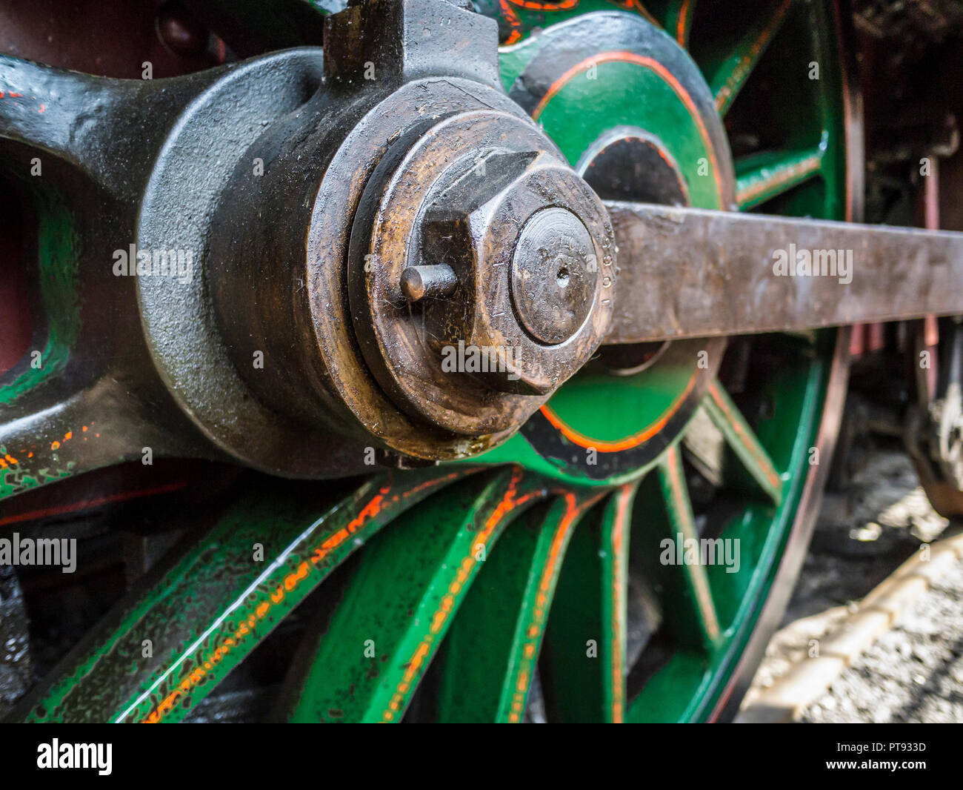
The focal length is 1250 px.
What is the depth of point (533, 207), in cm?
60.6
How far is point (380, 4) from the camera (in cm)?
63.1
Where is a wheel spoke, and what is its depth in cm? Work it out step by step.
Pixel: (218, 604)
Opposite edges: (30, 719), (461, 473)
Span in the image = √((461 - 30)² + (719 - 473)²) = 496 px
Real span ≈ 29.1 cm
Distance from the camera = focal length × real span / span in the image = 1250 × 29.1 / 496 = 73.3 cm
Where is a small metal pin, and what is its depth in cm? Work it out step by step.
Pixel: (427, 282)
Opposite edges: (401, 284), (458, 279)
Span in the image = √((458 - 401)² + (284 - 279)²) = 57 px
Real span ≈ 2.6 cm
Distance from the camera = focal length × real span / span in the image = 1250 × 2.6 / 57 = 57.0 cm
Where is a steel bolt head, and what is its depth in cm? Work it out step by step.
Pixel: (552, 276)
Opposite edges: (550, 344), (555, 206)
Span in the image = √((555 - 550)² + (344 - 206)²) = 138 px
Real span ≈ 6.8 cm
Distance from the camera = focal length × real span / span in the image = 1250 × 6.8 / 138 = 61.6 cm
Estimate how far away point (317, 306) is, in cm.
59.2
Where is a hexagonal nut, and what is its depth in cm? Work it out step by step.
Pixel: (520, 270)
Opposite edges: (514, 153), (528, 393)
Span in the image = √((528 - 514)² + (393 - 153)²) = 240 px
Real span ≈ 11.7 cm
Distance from the camera = focal length × real span / span in the image = 1250 × 11.7 / 240 = 60.9 cm
